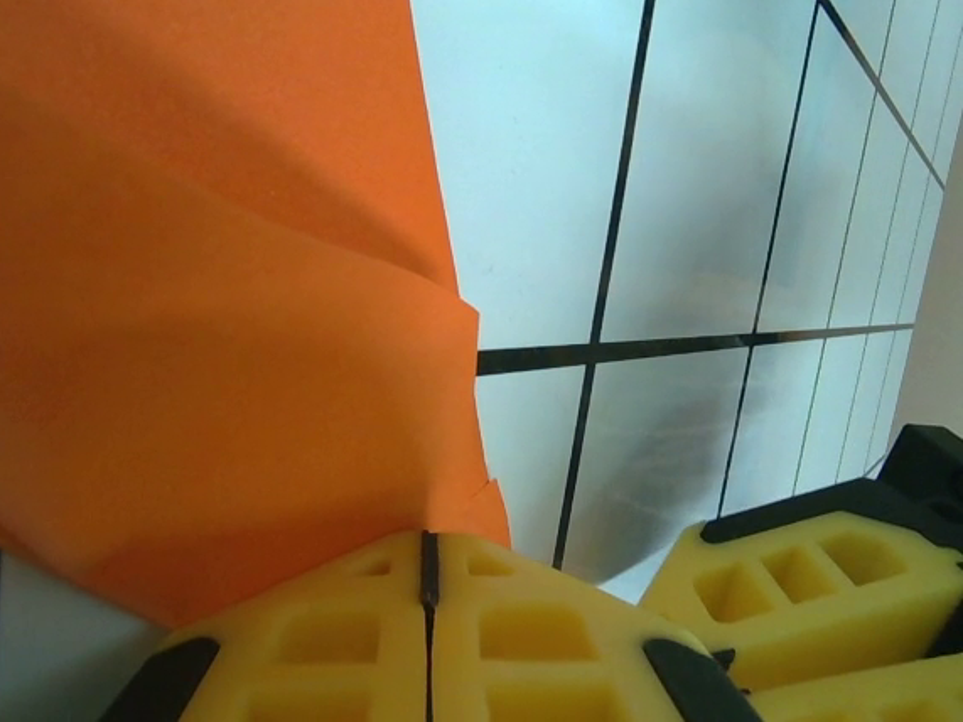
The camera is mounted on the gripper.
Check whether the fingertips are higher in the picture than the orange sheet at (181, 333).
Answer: no
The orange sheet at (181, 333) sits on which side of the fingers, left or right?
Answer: left
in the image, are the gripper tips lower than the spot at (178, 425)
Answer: yes
